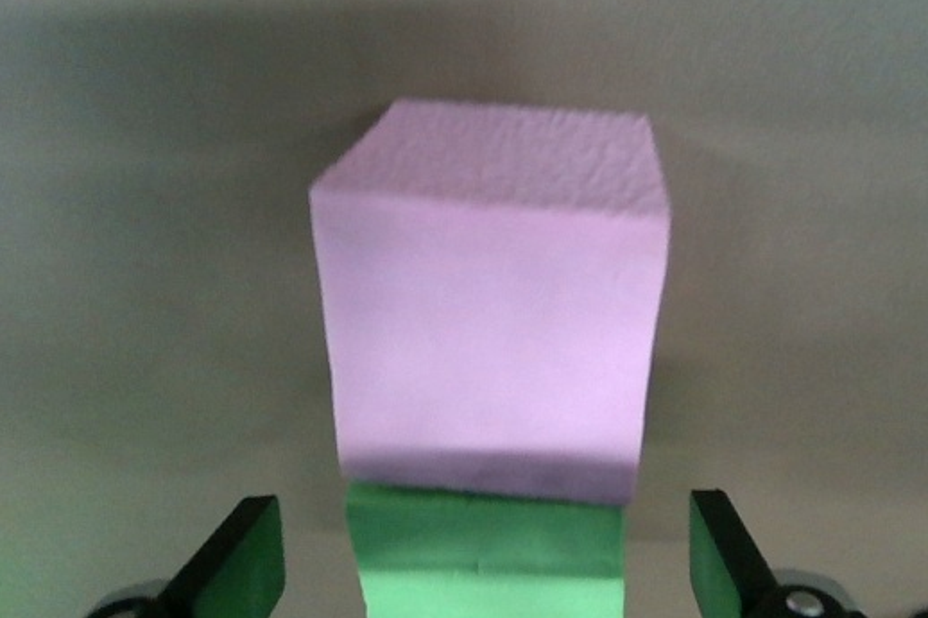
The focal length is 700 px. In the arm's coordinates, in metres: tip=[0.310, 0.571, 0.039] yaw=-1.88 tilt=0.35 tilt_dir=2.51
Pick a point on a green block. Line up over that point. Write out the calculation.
Green block: pixel (488, 590)
Going straight down, the gripper lands at: (489, 502)
Error right in the picture ≈ 0.003 m
Error up in the picture ≈ -0.003 m
Picture right, in the arm's axes = (cos(yaw), sin(yaw)) = (cos(-1.88), sin(-1.88)) = (-0.304, -0.953)
Picture up, in the arm's axes = (-sin(yaw), cos(yaw)) = (0.953, -0.304)
Move = error right × picture right + error up × picture up = 0.003 × (-0.304, -0.953) + (-0.003) × (0.953, -0.304) = (-0.004, -0.002) m
Goal = tip + move = (0.310, 0.571) + (-0.004, -0.002) = (0.306, 0.569) m
Length of the move = √((-0.004)² + (-0.002)²) = 0.004 m
Already lined up (within 0.02 m)? 0.004 < 0.02, so yes
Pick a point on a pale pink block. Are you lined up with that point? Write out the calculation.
Pale pink block: pixel (488, 301)
Going straight down, the gripper lands at: (489, 502)
Error right in the picture ≈ 0.004 m
Error up in the picture ≈ 0.063 m
Picture right, in the arm's axes = (cos(yaw), sin(yaw)) = (cos(-1.88), sin(-1.88)) = (-0.304, -0.953)
Picture up, in the arm's axes = (-sin(yaw), cos(yaw)) = (0.953, -0.304)
Move = error right × picture right + error up × picture up = 0.004 × (-0.304, -0.953) + 0.063 × (0.953, -0.304) = (0.059, -0.023) m
Goal = tip + move = (0.310, 0.571) + (0.059, -0.023) = (0.369, 0.548) m
Length of the move = √(0.059² + (-0.023)²) = 0.063 m
Lined up (within 0.02 m)? 0.063 ≥ 0.02, so no
